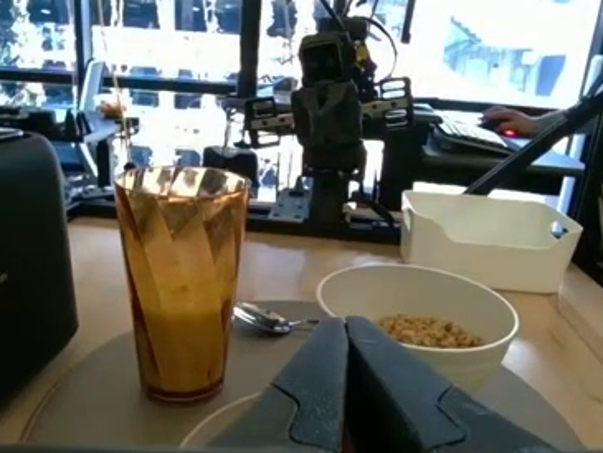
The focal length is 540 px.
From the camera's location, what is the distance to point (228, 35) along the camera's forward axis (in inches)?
134.42

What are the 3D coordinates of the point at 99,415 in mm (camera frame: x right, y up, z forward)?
(-139, -130, 359)

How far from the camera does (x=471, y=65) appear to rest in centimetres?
340.9

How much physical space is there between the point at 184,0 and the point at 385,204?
276.0 centimetres

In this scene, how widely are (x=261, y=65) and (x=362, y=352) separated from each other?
3.944 feet

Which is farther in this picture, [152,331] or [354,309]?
[354,309]

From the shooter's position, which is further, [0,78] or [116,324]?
[0,78]

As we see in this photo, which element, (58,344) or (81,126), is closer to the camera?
(58,344)

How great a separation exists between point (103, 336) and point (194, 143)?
10.745 ft

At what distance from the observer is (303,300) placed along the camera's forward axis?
56.1 centimetres

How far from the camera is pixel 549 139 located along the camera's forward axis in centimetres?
71.6

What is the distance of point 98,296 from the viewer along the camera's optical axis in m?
0.531

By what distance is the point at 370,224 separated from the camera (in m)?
0.794

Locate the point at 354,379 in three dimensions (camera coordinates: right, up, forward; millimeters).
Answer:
(8, -25, 85)

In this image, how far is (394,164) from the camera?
3.723 feet

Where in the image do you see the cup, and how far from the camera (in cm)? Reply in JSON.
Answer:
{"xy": [182, 280], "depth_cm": 34.5}

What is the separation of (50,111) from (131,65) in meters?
1.594

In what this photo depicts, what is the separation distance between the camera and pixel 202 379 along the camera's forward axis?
1.250 feet
